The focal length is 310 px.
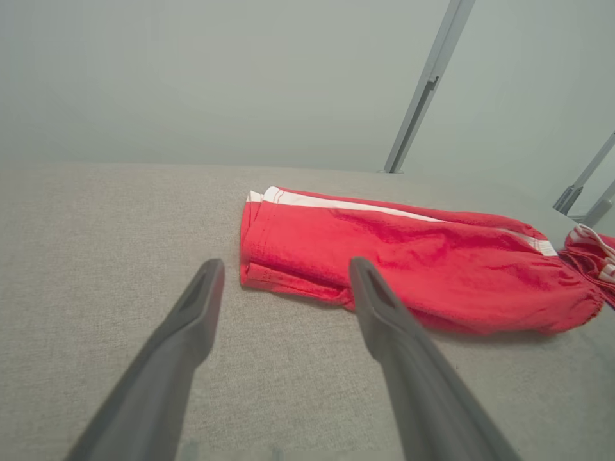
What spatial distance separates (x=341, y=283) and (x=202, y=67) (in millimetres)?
567

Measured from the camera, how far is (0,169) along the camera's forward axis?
0.316m

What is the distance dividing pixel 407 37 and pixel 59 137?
2.505 ft

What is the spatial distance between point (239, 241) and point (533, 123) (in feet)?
3.532

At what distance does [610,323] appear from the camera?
0.338 m

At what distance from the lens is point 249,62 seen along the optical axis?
2.097 ft

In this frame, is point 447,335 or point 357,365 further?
point 447,335

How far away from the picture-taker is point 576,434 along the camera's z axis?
0.745ft

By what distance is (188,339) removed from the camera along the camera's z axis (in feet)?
0.237

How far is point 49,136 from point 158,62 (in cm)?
26.3

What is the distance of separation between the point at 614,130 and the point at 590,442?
1.357 metres

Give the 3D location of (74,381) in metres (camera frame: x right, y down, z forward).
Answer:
(-0.131, 0.085, 0.163)

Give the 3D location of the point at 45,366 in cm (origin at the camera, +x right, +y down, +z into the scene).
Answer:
(-15.0, 7.8, 16.5)

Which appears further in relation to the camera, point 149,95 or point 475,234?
point 149,95

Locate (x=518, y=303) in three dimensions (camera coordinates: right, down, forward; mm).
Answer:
(170, 59, 255)

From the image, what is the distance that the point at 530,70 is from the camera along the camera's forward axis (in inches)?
33.96

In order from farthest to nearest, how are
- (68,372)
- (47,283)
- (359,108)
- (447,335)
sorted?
(359,108), (447,335), (47,283), (68,372)

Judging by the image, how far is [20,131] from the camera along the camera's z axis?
1.857 ft

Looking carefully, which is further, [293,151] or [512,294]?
[293,151]

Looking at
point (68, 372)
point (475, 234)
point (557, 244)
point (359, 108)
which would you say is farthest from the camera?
point (359, 108)

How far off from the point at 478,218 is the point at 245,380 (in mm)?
286

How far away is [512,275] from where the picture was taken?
0.942 feet

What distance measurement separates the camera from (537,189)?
1.205 meters
